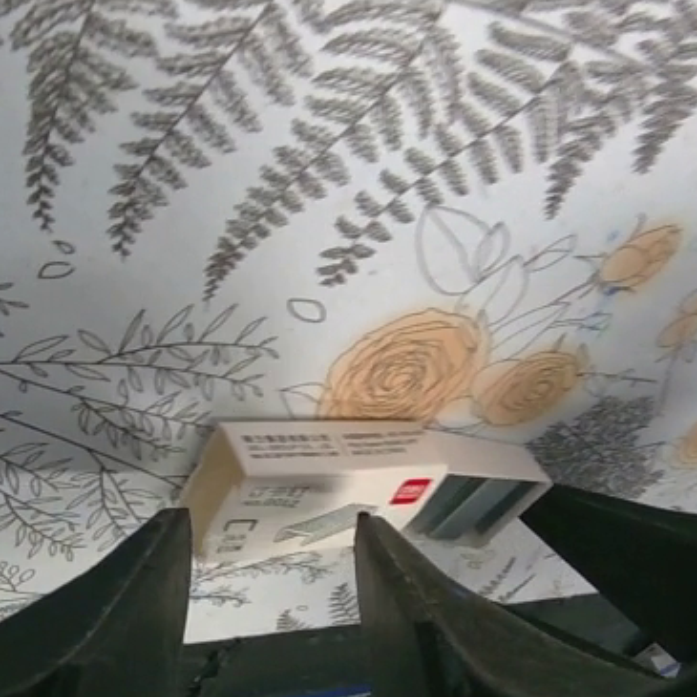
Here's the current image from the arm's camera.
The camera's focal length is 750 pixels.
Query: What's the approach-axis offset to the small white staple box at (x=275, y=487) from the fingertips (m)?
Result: 0.007 m
